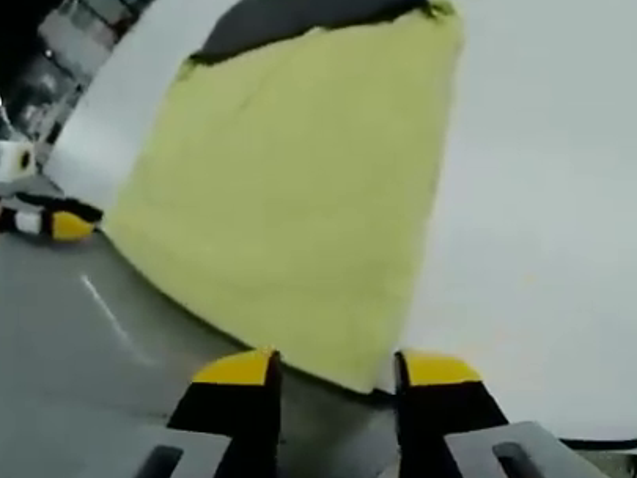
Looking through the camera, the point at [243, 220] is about 20.9 centimeters away.
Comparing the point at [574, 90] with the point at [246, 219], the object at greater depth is the point at [246, 219].
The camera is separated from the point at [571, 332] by 9.4 centimeters.
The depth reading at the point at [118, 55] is 107.4 centimeters.
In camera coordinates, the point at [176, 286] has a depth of 22.7 centimeters.
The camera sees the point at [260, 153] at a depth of 22.4 centimeters.
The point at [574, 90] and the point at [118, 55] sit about 153.7 centimeters from each other.
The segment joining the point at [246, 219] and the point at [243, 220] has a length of 0.3 centimeters.
